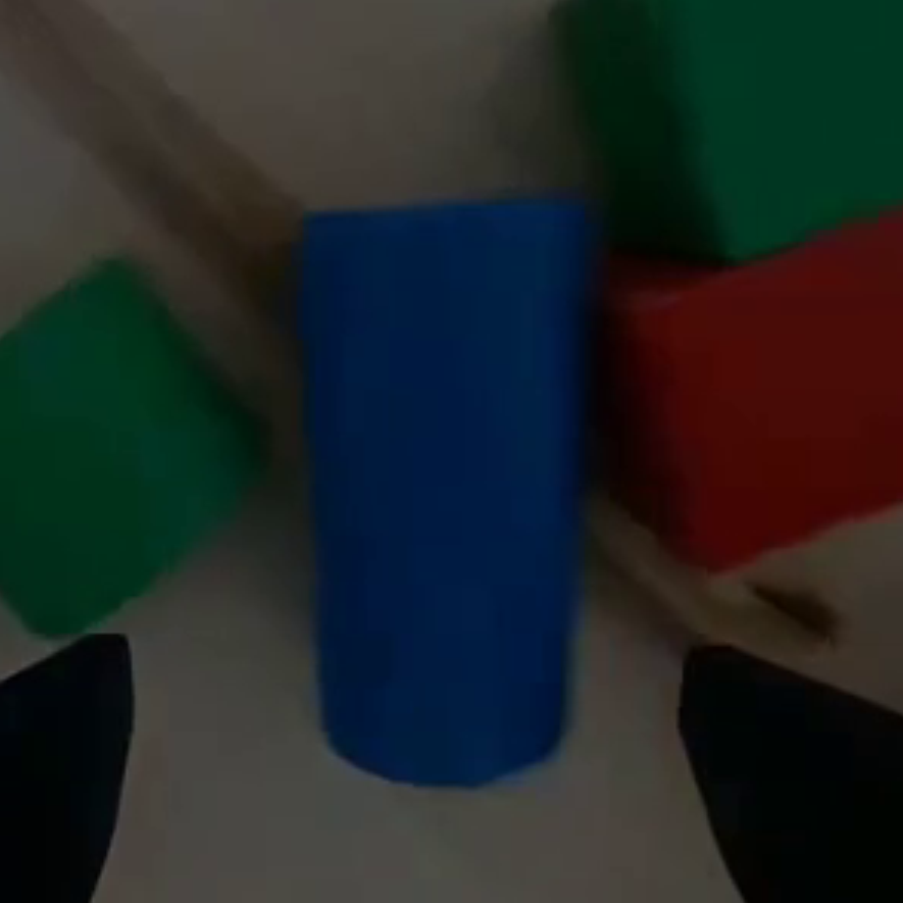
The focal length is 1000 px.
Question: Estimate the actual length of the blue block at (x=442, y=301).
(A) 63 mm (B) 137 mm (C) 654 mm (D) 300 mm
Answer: (A)

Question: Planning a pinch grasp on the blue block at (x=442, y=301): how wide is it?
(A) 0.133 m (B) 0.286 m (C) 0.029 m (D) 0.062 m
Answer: (C)

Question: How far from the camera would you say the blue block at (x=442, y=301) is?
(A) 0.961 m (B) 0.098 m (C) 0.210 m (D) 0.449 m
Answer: (B)

